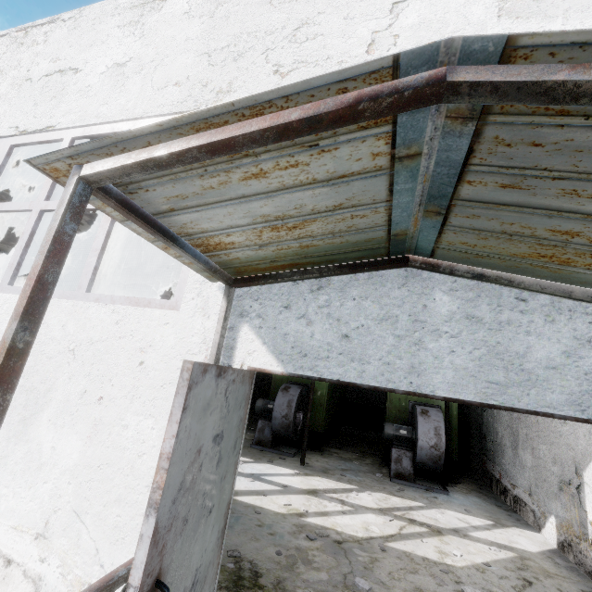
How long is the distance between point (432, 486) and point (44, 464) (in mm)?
8462

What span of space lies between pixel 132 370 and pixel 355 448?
407 inches

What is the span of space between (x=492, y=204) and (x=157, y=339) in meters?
2.75

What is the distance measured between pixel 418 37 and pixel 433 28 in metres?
0.17

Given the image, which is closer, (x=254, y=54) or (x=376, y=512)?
(x=254, y=54)

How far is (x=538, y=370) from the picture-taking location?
1.92 metres

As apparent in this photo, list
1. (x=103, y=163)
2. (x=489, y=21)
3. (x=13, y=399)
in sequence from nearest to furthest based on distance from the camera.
(x=103, y=163) → (x=489, y=21) → (x=13, y=399)

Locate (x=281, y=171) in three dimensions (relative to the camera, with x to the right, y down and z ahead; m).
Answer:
(-0.07, -0.58, 1.39)

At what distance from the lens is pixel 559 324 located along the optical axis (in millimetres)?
1963

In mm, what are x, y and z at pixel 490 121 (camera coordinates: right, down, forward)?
(705, -631, 1072)

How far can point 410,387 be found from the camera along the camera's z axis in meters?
2.09

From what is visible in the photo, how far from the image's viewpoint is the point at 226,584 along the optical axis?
10.2 ft

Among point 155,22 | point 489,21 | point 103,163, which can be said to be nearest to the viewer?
point 103,163

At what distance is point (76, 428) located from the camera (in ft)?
8.94

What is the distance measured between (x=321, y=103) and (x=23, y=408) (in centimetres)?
384

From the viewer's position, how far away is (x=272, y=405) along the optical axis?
9460 mm

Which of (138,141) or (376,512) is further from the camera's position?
(376,512)

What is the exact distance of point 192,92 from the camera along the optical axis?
12.3ft

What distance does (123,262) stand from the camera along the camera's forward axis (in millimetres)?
16812

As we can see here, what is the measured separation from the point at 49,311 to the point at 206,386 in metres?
2.89

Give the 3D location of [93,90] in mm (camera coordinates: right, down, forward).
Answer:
(-2993, -3035, 4376)

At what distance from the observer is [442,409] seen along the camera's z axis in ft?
29.4

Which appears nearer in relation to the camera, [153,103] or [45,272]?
[45,272]
